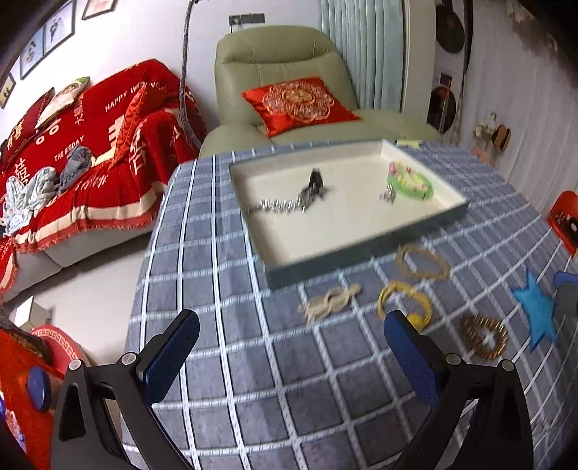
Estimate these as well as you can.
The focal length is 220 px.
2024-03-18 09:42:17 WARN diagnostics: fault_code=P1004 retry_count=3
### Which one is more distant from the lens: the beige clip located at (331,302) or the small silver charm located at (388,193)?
the small silver charm

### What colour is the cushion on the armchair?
The cushion is red with a pale pattern.

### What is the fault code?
The fault code is P1004.

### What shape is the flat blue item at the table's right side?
It is shaped like a star.

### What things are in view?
There is a tray, several hair ties, a checked tablecloth, an armchair, a cushion, a covered sofa, curtains and framed pictures.

